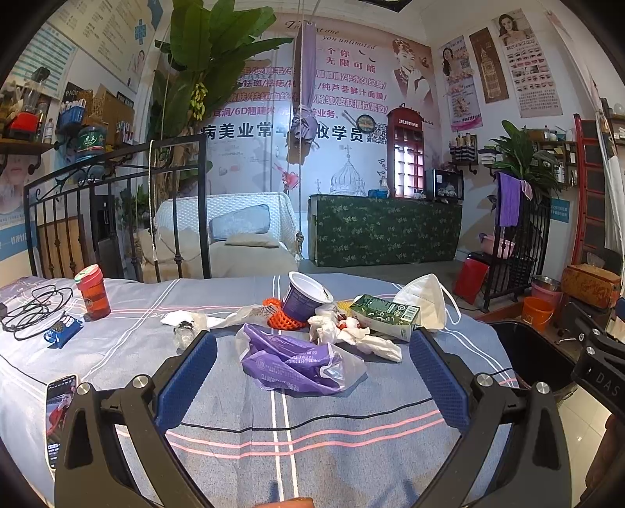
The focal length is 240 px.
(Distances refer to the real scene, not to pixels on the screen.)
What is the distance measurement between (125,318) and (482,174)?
10.823 ft

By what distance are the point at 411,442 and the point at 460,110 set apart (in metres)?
3.655

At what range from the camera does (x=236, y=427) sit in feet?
0.646

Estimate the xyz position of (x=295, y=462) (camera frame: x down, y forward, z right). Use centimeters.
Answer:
(17.9, 16.1, -1.7)

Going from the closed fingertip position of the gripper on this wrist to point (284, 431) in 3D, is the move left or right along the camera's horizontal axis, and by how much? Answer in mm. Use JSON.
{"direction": "left", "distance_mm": 29}

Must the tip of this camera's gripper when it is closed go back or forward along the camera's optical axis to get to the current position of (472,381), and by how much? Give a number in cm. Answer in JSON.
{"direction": "back", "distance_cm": 7.2}

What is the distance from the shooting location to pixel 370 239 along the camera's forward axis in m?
2.561

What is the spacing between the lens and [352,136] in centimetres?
267.6

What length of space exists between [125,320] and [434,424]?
555 millimetres

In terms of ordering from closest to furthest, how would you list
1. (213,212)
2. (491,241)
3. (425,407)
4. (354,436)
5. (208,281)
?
(354,436), (425,407), (208,281), (491,241), (213,212)

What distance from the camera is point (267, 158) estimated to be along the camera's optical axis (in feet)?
8.526

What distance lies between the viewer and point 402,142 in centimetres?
269.5

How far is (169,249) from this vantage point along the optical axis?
154.8cm

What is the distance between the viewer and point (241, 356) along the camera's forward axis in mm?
311

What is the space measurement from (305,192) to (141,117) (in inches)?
87.33

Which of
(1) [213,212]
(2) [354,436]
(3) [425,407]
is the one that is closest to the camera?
(2) [354,436]

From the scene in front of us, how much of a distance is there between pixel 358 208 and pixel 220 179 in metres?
1.635

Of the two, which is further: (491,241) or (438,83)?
(438,83)

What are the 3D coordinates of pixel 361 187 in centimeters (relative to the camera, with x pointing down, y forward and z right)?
(-94.9, 286.3, 58.5)

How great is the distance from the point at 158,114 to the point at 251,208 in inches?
69.22

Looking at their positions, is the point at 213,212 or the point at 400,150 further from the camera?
the point at 400,150

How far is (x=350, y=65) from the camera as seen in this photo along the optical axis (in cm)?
238.6

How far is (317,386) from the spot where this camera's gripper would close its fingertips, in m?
0.157

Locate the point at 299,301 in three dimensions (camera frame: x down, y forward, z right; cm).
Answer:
(6.4, 40.3, -2.5)

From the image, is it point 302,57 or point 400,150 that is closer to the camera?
point 302,57

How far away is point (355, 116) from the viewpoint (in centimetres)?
260.3

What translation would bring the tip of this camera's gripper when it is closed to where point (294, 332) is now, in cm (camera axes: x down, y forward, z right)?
(8.1, 25.9, -3.3)
